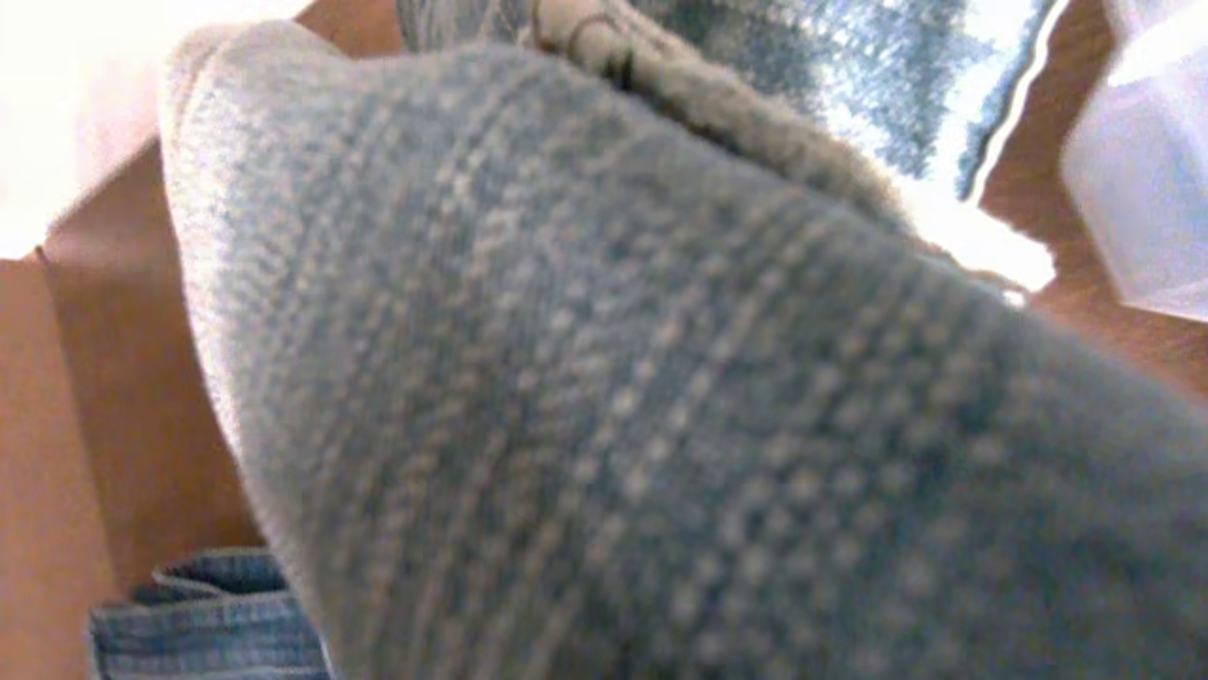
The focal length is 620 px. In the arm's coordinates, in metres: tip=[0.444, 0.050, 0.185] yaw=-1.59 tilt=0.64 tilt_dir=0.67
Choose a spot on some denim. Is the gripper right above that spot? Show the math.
Denim: at (208, 624)
Going straight down, the gripper lands at: (788, 430)
Gap right in the image: about -0.297 m
Gap up in the image: about -0.119 m
Image right, in the arm's axes = (cos(yaw), sin(yaw)) = (cos(-1.59), sin(-1.59)) = (-0.019, -1.000)
Image up, in the arm's axes = (-sin(yaw), cos(yaw)) = (1.000, -0.019)
Move = gap right * image right + gap up * image up = -0.297 * (-0.019, -1.000) + (-0.119) * (1.000, -0.019) = (-0.113, 0.299) m
New position = tip + move = (0.444, 0.050) + (-0.113, 0.299) = (0.331, 0.349) m
Distance to move = sqrt((-0.113)^2 + 0.299^2) = 0.320 m
Lined up (within 0.02 m)? 0.320 >= 0.02, so no
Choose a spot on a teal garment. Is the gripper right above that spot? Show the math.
Teal garment: at (682, 522)
Going straight down, the gripper lands at: (788, 430)
Gap right in the image: about 0.027 m, ignoring height (the point only appears left of the landing spot because of the viewpoint)
Gap up in the image: about 0.020 m, ignoring height (the point only appears below the landing spot because of the viewpoint)
Image right, in the arm's axes = (cos(yaw), sin(yaw)) = (cos(-1.59), sin(-1.59)) = (-0.019, -1.000)
Image up, in the arm's axes = (-sin(yaw), cos(yaw)) = (1.000, -0.019)
Move = gap right * image right + gap up * image up = 0.027 * (-0.019, -1.000) + 0.020 * (1.000, -0.019) = (0.019, -0.027) m
New position = tip + move = (0.444, 0.050) + (0.019, -0.027) = (0.463, 0.023) m
Distance to move = sqrt(0.019^2 + (-0.027)^2) = 0.033 m
Lined up (within 0.02 m)? 0.033 >= 0.02, so no
